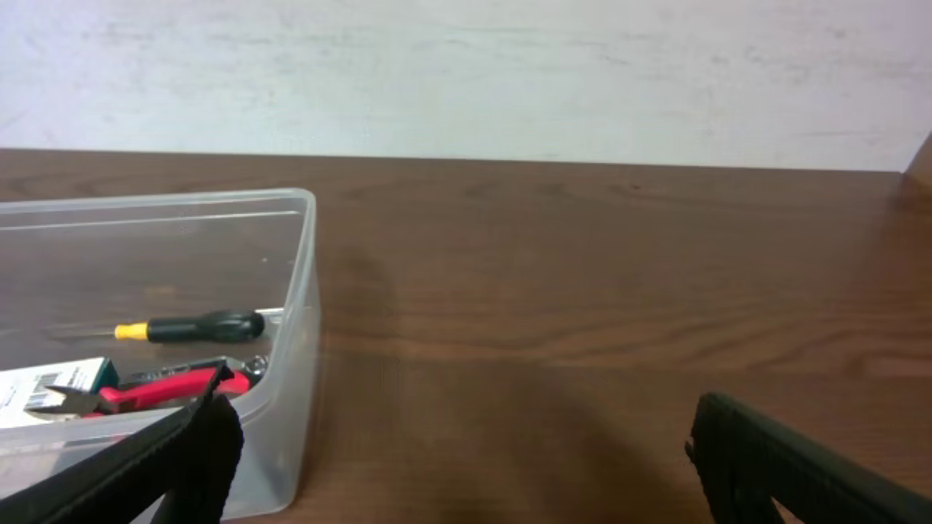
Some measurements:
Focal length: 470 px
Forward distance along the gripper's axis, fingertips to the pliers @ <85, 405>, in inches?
about 4.7 inches

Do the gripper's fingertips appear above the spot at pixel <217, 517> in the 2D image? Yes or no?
yes

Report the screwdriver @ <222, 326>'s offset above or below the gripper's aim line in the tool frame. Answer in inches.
down 4.2 inches

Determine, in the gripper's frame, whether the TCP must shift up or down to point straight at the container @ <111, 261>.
down

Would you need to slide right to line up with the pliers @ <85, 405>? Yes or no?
no

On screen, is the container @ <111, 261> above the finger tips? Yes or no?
yes

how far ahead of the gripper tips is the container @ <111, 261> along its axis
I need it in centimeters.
about 21.8 centimeters

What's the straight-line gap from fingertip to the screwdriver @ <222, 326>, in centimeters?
about 28.6 centimeters

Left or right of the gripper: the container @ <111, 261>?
left

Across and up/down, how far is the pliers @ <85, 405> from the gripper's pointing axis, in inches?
left 7.8 inches, down 4.0 inches

